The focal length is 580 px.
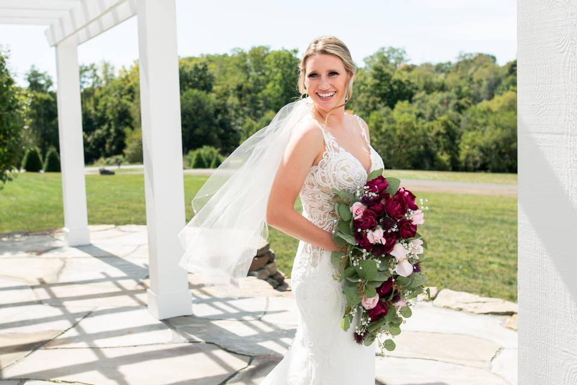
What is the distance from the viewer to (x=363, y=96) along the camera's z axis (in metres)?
27.0

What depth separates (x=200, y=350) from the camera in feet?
14.4

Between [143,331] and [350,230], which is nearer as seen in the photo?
[350,230]

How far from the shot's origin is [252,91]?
2997cm

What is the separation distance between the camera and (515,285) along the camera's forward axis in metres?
8.24

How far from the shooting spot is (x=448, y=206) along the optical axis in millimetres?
14633

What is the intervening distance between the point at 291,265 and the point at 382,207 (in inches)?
266

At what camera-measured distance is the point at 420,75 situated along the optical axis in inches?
1111

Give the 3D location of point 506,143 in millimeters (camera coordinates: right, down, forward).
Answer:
(8506, -1912, 22672)

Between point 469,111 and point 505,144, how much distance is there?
2.40 m

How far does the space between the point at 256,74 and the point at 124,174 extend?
10.6 m

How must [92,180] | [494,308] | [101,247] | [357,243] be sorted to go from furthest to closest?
[92,180] → [101,247] → [494,308] → [357,243]

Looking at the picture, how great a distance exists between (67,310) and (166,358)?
1790mm

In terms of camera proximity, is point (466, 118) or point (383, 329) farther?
point (466, 118)

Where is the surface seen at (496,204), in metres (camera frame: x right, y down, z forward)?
(5.32, 0.30, 14.83)

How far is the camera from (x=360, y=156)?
2.71 meters

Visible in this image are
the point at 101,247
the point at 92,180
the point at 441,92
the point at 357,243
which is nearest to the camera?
the point at 357,243

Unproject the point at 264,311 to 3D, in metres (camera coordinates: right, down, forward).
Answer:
(-0.22, 1.11, 5.45)

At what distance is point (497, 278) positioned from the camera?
27.4 ft

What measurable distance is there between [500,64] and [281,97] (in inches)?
429

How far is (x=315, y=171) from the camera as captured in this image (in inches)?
102

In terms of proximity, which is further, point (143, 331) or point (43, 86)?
point (43, 86)

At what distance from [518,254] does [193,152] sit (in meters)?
25.6
